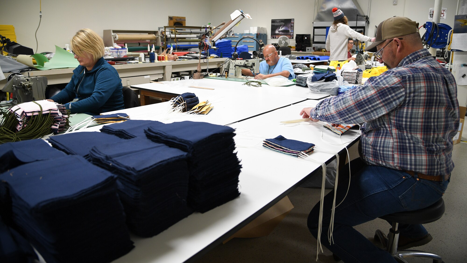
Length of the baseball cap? approx. 27 centimetres
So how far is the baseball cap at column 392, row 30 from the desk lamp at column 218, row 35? approx. 226 centimetres
